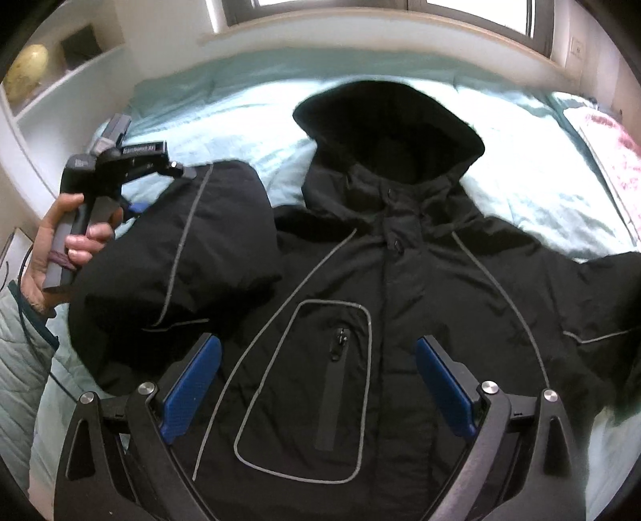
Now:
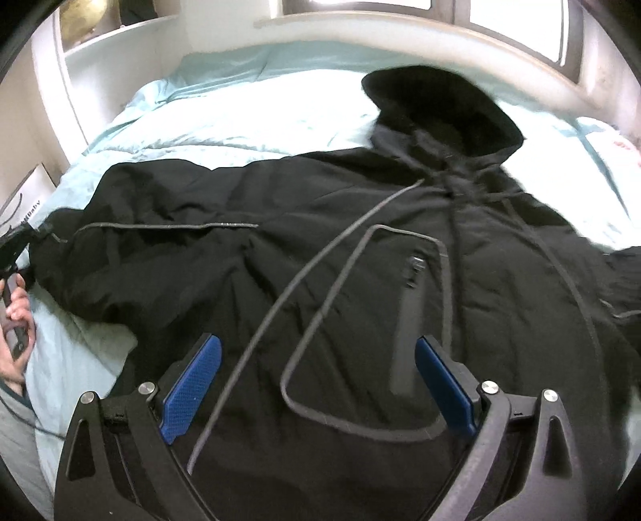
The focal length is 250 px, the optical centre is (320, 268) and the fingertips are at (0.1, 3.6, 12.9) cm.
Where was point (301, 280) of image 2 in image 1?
[240, 365]
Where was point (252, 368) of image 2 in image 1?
[216, 432]
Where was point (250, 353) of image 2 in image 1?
[213, 422]
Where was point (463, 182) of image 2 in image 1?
[404, 221]
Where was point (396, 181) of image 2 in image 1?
[330, 237]
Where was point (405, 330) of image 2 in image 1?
[327, 399]
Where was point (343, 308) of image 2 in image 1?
[275, 384]
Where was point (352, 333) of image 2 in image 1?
[283, 405]
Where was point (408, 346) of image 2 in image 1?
[329, 411]
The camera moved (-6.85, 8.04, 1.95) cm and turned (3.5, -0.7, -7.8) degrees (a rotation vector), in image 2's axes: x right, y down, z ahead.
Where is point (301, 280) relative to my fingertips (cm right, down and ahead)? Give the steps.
Match in image 1: (240, 365)
Lens distortion: too large to triangulate
Depth by eye ≈ 18.9 cm
Right of the camera = (x − centre x) × depth ÷ focal length = (301 − 320) × 18.9 ÷ 250 = -1.4 cm
Down from the camera = (y − centre y) × depth ÷ focal length = (280 − 268) × 18.9 ÷ 250 = 0.9 cm
From the fingertips = (right, down, depth) − fingertips = (-1.4, 0.9, 18.9) − (0.1, 3.6, 12.9) = (-1.5, -2.7, 6.0) cm
Between the fingers? no
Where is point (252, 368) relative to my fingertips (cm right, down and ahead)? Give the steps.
Match in image 1: (216, 432)
Lens distortion: too large to triangulate
Depth by eye ≈ 14.6 cm
Right of the camera ≈ -4.3 cm
Down from the camera ≈ 6.4 cm
From the fingertips = (right, down, depth) − fingertips = (-4.3, 6.4, 14.6) − (0.1, 3.6, 12.9) = (-4.4, 2.8, 1.7) cm
Between the fingers? no
